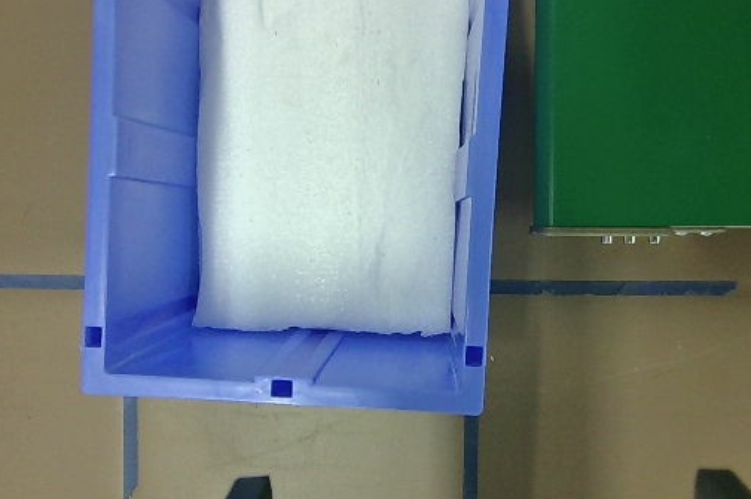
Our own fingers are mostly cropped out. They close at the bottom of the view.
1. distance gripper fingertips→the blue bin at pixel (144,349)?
approx 27.7 cm
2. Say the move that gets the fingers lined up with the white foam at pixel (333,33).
Shift 7.3 cm to the left and 16.0 cm up.
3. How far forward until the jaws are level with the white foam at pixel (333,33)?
That'd be 30.0 cm.
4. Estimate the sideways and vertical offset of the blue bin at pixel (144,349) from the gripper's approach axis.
The sideways and vertical offset from the gripper's axis to the blue bin at pixel (144,349) is 16.9 cm to the left and 2.6 cm down.
